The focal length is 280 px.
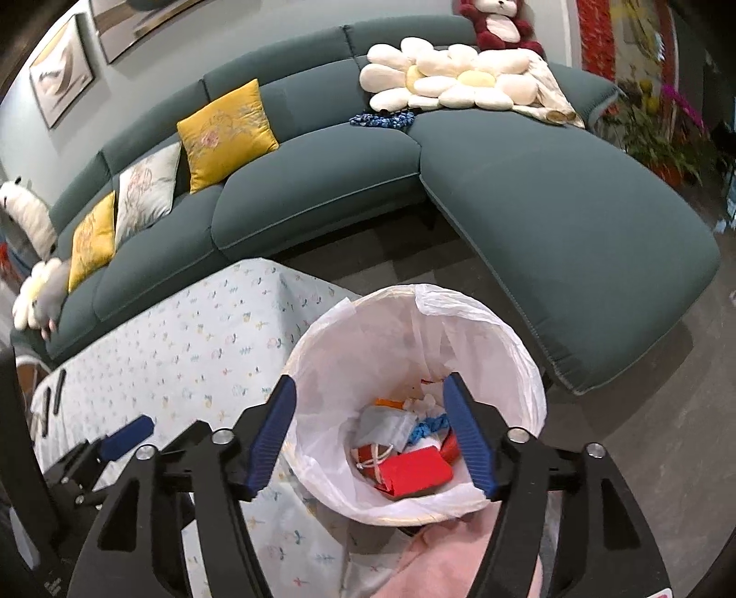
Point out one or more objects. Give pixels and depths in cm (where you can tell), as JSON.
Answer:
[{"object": "long teal corner sofa", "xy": [321, 152], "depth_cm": 81.8}, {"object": "flowered cloth", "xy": [193, 354], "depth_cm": 37.6}, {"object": "red plush bear", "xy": [498, 25]}]

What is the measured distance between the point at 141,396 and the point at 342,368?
355 millimetres

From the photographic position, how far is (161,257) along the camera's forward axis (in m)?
0.776

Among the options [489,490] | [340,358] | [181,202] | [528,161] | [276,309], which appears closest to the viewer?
[489,490]

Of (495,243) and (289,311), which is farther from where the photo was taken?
(495,243)

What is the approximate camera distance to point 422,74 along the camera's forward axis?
3.039 feet

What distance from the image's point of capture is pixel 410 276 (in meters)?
0.970

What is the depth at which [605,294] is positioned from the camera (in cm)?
34.9

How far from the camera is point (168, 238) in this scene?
0.797 meters

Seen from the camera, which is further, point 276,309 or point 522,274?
point 522,274

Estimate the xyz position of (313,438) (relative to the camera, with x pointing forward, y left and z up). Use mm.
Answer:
(285, 61, -140)

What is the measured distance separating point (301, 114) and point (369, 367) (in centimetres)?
114.6

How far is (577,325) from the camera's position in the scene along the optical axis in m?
0.356

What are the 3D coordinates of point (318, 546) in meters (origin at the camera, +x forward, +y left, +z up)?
(0.196, 0.048, -0.222)

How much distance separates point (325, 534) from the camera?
212mm

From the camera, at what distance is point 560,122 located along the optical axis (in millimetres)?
630

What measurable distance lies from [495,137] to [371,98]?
0.682 m

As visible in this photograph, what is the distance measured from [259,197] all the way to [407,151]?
47.1 centimetres
